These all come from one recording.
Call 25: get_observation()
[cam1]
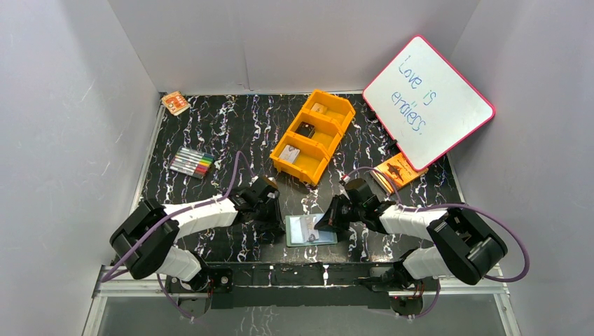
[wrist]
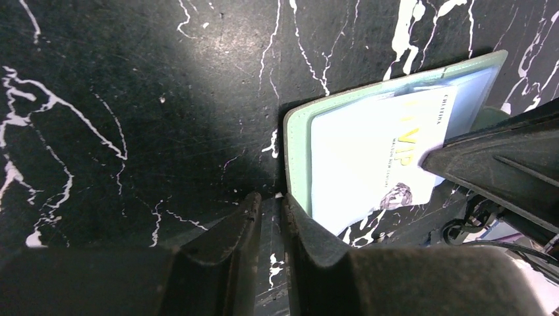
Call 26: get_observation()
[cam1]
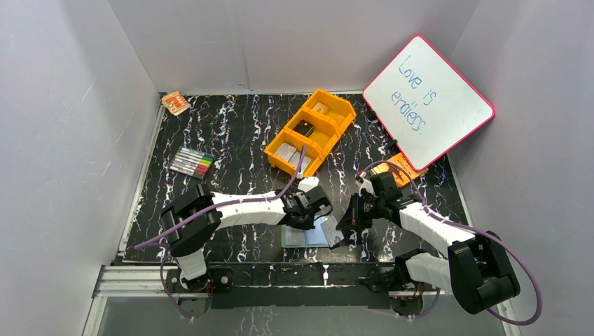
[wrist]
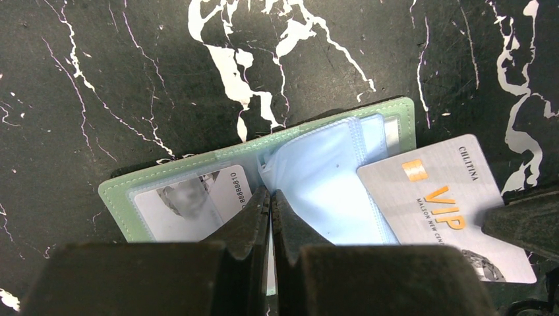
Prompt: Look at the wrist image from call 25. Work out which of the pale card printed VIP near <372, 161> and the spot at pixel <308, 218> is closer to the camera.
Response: The spot at pixel <308, 218>.

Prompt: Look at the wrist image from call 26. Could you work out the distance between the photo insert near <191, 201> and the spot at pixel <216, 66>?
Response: roughly 6.7 cm

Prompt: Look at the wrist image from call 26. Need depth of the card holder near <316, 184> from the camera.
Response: Somewhere near 14.8 cm.

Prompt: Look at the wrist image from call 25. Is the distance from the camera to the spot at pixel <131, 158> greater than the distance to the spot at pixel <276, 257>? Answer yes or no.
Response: no

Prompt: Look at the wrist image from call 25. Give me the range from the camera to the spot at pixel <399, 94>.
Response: About 15.0 cm.

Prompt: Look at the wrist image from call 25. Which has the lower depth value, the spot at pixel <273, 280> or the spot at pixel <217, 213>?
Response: Pretty sure it's the spot at pixel <217, 213>.

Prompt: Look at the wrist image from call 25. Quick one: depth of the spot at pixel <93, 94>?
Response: Looks like 8.9 cm.

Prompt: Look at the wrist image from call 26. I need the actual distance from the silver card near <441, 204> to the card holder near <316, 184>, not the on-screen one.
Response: Looks like 6.0 cm.

